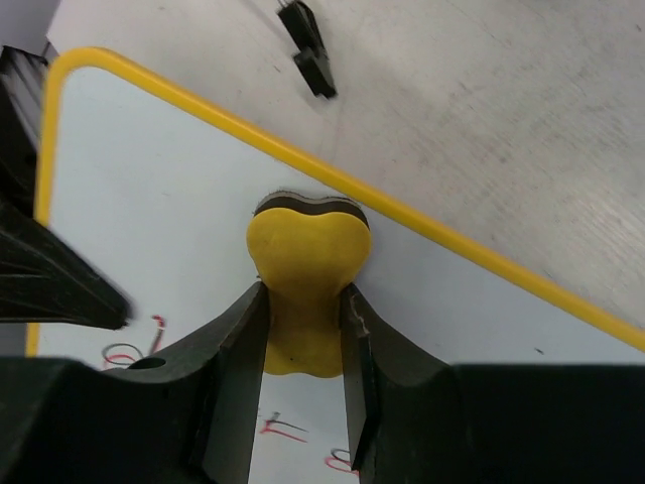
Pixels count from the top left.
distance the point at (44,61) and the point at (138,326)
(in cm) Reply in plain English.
Just about 50.2 centimeters.
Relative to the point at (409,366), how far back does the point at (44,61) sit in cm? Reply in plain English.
by 43.0 centimeters
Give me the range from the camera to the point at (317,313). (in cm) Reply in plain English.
13.9 centimeters, roughly.
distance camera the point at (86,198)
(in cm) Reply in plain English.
The depth is 15.4 centimeters.
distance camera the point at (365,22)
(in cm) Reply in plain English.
27.8 centimeters, roughly.
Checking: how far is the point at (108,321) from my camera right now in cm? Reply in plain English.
Roughly 17.5 centimeters from the viewpoint.
